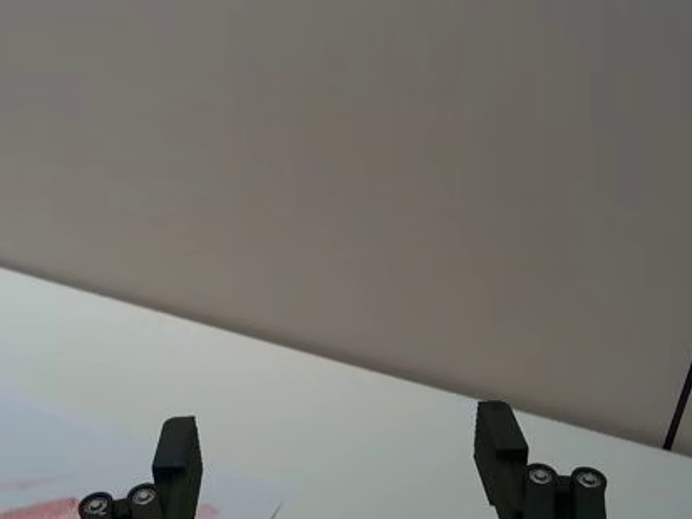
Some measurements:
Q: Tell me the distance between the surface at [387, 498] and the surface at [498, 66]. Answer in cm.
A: 24.8 cm
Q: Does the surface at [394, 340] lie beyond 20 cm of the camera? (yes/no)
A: yes
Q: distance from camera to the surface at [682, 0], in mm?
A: 319 mm
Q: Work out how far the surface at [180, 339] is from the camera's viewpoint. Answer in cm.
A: 50.1 cm
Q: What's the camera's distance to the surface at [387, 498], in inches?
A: 14.7 in
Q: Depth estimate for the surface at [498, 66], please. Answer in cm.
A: 36.3 cm
